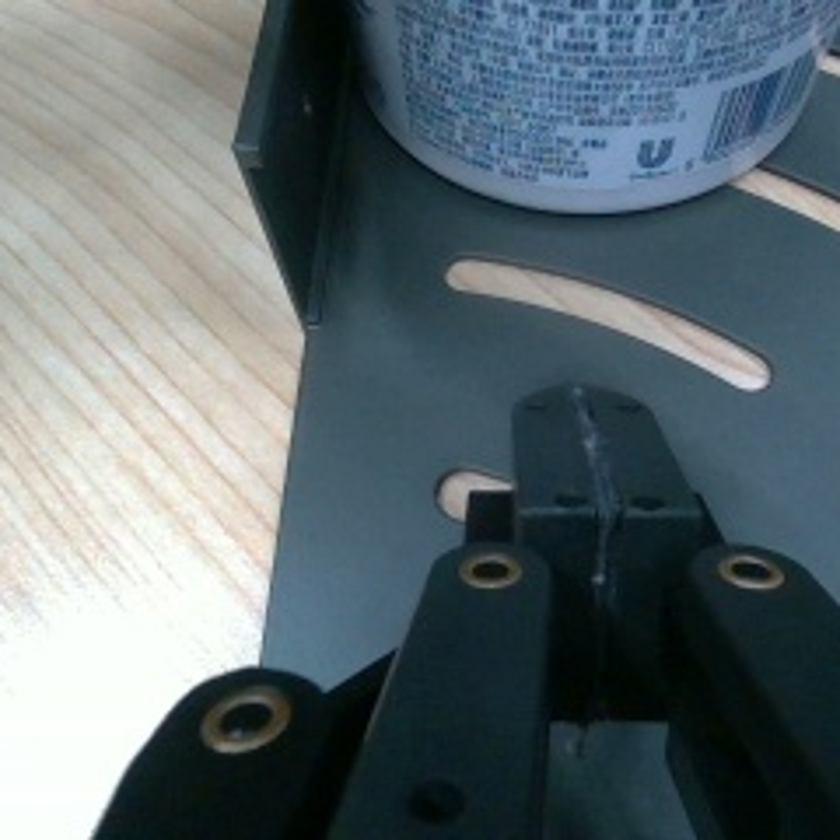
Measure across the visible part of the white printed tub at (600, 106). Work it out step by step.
Actual size ≈ 7.5 cm
Edges: (372, 106), (799, 106)
Size in pixels = 799 - 372 = 427 px
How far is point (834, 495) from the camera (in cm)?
11.3
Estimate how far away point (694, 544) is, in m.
0.074
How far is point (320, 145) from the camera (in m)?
0.130
